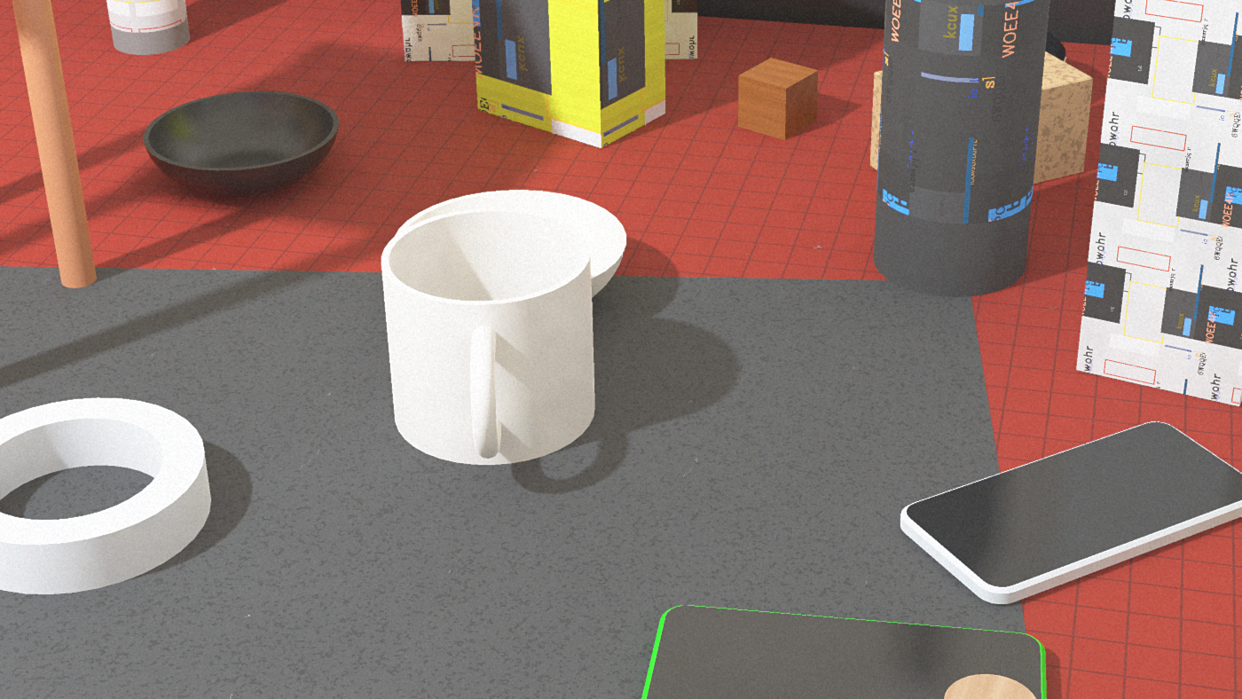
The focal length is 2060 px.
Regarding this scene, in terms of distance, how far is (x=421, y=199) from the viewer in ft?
3.651

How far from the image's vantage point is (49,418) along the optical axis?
34.60 inches

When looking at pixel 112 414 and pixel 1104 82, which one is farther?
pixel 1104 82

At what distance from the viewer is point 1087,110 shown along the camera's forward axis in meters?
1.106

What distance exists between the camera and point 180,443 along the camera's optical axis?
0.859m

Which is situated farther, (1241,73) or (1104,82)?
(1104,82)

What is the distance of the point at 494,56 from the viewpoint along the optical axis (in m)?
1.187

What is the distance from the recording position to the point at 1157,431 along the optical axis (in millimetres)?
883

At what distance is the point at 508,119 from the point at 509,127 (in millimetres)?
10

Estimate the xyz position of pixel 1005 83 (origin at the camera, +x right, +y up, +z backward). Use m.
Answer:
(0.178, 0.123, -0.953)

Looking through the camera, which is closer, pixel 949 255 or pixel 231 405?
pixel 231 405

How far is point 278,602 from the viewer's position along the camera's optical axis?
80.3 cm

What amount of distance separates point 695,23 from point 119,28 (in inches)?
14.29

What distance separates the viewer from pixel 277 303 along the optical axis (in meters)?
1.013

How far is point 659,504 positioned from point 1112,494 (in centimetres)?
18.5

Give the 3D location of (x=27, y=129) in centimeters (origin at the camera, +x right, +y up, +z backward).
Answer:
(-34.6, 12.8, -120.2)

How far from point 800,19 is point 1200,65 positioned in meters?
0.514
